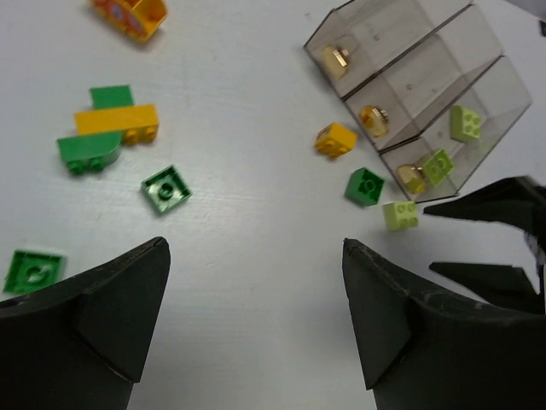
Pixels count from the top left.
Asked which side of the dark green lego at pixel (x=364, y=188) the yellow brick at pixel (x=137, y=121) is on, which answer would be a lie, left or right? Right.
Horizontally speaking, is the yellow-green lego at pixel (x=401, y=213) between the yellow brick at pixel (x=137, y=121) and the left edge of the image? No.
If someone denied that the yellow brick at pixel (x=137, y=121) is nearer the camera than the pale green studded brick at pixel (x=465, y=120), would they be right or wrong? Wrong.
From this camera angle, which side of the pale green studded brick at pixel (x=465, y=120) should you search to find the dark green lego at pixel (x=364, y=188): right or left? Left.
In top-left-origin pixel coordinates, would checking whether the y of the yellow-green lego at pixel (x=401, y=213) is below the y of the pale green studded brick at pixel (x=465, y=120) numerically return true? No.
